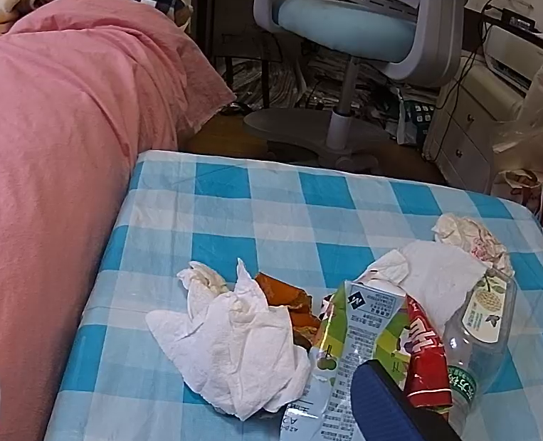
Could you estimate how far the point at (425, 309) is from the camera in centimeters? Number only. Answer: 29.4
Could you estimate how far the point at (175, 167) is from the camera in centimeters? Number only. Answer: 44.6
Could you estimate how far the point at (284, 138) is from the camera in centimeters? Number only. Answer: 109.3
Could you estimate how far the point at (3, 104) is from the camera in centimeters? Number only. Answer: 39.9
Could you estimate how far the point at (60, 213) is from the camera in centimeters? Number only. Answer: 32.3
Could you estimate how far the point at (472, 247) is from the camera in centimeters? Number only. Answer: 39.4
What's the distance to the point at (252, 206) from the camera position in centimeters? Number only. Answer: 42.2
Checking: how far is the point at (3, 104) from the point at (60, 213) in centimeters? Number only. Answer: 18.6
